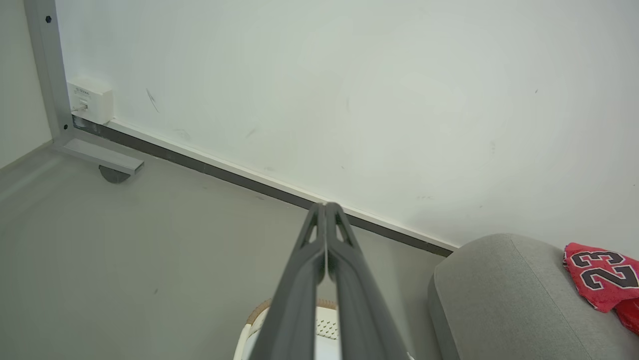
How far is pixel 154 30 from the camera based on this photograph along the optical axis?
528 millimetres

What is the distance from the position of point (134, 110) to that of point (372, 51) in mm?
637

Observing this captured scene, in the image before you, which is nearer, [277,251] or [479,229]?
[277,251]

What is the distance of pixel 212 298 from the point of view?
1.648ft

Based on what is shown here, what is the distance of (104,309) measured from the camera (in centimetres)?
41.2

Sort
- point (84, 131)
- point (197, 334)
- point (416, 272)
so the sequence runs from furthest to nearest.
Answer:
point (416, 272) > point (84, 131) > point (197, 334)

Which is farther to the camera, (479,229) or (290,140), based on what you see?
(479,229)

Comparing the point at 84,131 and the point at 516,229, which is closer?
the point at 84,131

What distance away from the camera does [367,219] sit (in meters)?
0.831

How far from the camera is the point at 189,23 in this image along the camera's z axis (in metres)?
0.519

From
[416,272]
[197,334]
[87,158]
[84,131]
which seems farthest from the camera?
[416,272]

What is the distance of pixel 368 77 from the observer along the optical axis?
0.574 meters

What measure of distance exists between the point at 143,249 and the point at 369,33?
0.678 metres

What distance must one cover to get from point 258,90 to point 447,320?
72.6 cm

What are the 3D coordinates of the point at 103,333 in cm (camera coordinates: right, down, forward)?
(-36.6, 24.2, 38.7)

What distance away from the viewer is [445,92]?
58.8 cm

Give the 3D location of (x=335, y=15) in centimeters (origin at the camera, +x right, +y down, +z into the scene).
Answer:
(3.2, -36.7, 50.3)

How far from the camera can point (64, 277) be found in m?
0.417

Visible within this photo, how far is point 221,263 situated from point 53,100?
49.0 cm

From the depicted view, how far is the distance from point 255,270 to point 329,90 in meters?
0.475

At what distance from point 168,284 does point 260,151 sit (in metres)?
0.398

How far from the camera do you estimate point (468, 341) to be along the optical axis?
50.6 centimetres

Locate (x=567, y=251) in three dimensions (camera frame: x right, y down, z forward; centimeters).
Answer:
(53.2, 13.2, 49.9)
